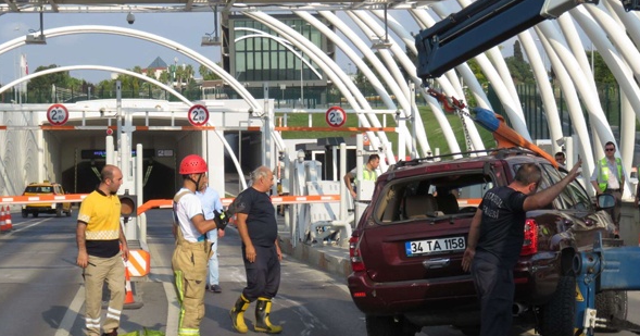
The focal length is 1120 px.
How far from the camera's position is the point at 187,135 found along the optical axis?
225 ft

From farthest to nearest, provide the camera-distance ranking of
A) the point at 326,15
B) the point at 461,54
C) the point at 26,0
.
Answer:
the point at 326,15
the point at 26,0
the point at 461,54

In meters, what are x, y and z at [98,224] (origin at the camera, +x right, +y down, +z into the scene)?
(-2.27, 0.58, 11.50)

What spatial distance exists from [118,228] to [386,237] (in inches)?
130

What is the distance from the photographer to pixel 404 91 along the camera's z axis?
40.5 meters

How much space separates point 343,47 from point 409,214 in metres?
30.4

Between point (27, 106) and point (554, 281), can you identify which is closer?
point (554, 281)

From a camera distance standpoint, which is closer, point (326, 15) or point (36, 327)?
point (36, 327)

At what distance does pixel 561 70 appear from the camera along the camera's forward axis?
93.5 ft

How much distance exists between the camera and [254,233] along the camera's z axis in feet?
40.6

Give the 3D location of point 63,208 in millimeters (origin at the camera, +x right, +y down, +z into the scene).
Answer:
(-12566, 1970, 55127)

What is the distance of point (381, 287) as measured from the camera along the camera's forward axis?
32.0 feet

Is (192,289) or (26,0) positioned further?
(26,0)

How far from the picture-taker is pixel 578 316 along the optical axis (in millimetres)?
7583

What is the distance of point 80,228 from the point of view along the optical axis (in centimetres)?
1136

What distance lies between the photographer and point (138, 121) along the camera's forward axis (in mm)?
62746

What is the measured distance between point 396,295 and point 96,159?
226 feet

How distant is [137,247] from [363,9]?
885 centimetres

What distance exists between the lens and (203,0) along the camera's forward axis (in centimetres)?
2039

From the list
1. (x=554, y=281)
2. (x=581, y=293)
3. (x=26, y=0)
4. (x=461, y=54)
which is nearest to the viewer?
(x=581, y=293)

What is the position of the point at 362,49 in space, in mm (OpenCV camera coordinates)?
(1462, -4084, 38749)

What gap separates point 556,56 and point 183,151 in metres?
48.8

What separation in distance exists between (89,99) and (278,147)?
130ft
